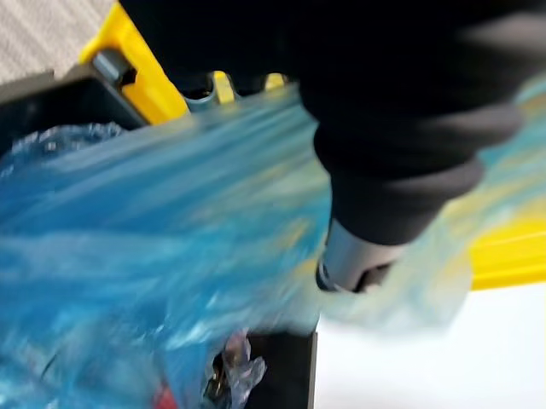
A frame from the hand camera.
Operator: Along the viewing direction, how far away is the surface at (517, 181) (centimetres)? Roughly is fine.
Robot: ~15 centimetres
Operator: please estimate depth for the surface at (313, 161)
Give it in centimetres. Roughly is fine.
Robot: ~12 centimetres
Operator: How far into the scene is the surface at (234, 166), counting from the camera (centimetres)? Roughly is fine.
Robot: ~11 centimetres
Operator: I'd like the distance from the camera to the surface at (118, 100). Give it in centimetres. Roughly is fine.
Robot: ~21 centimetres
